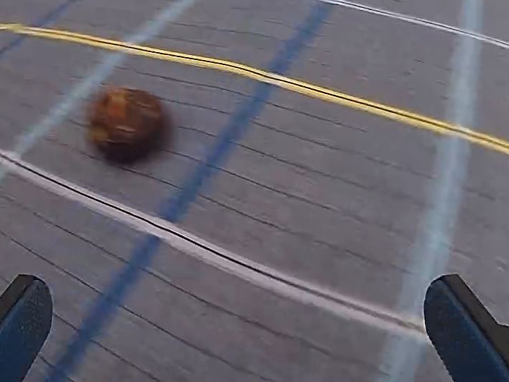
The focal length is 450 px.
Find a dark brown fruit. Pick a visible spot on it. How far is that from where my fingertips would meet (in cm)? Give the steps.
Where the fingertips would meet: at (244, 273), depth ≈ 12.9 cm
Dark brown fruit: at (126, 119), depth ≈ 19.8 cm
Forward = object depth − fingertip depth = 19.8 − 12.9 = 6.9 cm
Right of the fingertips ≈ -5.3 cm
Down from the fingertips ≈ -5.0 cm
Total distance = √(forward² + right² + down²) = √(6.9² + (-5.3)² + (-5.0)²) = 10.0 cm
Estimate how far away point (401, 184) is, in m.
0.185
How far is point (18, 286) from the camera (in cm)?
9.7
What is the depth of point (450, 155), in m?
0.194
